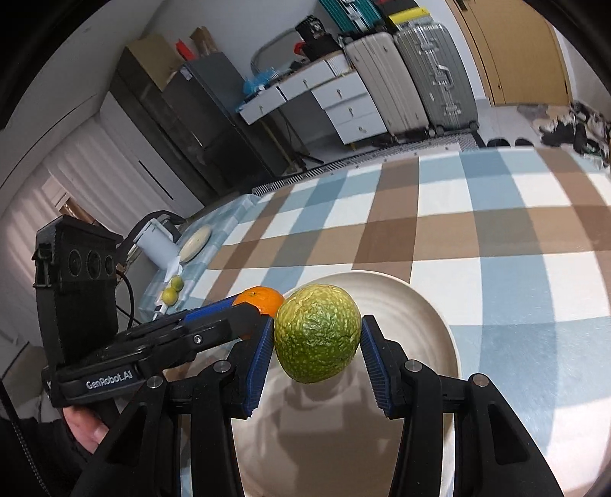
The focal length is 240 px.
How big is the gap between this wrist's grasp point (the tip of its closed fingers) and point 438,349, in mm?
84

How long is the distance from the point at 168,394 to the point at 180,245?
122.2cm

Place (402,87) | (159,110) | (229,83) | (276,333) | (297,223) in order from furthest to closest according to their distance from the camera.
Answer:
(159,110), (229,83), (402,87), (297,223), (276,333)

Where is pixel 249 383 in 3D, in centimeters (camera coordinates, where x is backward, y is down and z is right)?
(-7.1, 4.0, -2.3)

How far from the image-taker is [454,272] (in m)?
0.178

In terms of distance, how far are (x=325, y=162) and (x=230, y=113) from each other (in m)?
0.909

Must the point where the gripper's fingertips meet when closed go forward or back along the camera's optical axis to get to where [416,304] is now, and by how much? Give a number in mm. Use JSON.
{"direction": "forward", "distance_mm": 29}

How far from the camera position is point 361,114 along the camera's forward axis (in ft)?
4.279

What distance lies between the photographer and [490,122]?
1023 millimetres

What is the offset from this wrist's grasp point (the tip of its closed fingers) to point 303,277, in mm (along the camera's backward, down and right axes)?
(-147, -21, -17)

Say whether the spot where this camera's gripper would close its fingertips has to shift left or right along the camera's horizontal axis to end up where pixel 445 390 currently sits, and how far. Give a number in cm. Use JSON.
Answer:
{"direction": "right", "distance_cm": 4.6}

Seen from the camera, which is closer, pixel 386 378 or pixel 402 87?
pixel 386 378

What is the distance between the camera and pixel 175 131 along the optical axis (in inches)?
72.91

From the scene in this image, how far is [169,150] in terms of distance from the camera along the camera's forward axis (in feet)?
6.852

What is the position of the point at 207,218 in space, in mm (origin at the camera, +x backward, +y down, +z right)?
(-1093, -239, -559)

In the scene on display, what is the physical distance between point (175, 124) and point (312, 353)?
2.666 m

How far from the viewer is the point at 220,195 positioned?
8.248ft

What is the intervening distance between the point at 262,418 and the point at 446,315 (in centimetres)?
17.9

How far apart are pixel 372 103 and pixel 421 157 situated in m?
1.259

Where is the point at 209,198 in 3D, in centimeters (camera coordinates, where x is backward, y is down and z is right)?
(-265.1, -82.8, -134.4)

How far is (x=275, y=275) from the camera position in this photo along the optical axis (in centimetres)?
30.8

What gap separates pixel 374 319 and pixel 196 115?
2283mm

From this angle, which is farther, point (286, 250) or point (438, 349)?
point (286, 250)

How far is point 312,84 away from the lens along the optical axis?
3.975ft

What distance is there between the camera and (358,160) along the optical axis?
1470 mm

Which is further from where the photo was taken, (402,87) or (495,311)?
(402,87)

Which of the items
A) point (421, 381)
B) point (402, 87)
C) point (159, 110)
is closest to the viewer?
point (421, 381)
